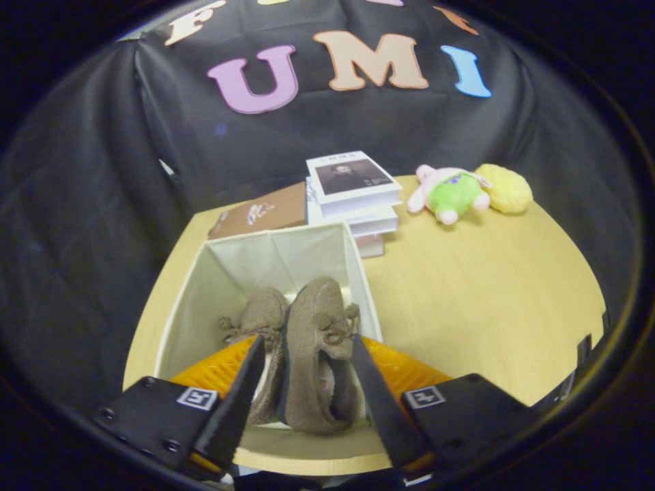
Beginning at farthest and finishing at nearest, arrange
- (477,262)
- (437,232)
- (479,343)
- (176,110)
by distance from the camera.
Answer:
1. (176,110)
2. (437,232)
3. (477,262)
4. (479,343)

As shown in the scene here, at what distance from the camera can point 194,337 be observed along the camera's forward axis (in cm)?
19.6

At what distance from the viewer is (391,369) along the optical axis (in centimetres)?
9.2

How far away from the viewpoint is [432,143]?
2.280 feet

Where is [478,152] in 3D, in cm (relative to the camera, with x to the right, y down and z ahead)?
(61.2, -43.6, 67.3)

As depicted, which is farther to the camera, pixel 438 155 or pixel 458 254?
pixel 438 155

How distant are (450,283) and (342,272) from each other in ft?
0.680

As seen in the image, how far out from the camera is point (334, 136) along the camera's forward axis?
70.6 cm

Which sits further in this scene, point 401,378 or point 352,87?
point 352,87

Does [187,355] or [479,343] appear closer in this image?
[187,355]

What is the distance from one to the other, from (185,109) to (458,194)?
0.948 m

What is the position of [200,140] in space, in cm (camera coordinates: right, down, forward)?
(-48.3, -47.3, 67.3)

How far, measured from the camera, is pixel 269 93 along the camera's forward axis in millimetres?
577

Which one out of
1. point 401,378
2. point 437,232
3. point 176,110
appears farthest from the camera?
point 176,110

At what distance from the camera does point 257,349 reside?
0.116 meters

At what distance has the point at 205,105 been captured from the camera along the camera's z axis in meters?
0.568

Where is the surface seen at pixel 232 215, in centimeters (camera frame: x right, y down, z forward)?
(-24.4, -9.2, 53.6)

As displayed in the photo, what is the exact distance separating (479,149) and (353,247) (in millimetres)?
858

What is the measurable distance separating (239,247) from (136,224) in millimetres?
555

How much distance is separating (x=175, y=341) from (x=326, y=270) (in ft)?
0.742

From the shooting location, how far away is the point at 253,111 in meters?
0.623

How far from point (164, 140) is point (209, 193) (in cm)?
34.7

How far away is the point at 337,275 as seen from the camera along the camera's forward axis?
32.9 cm
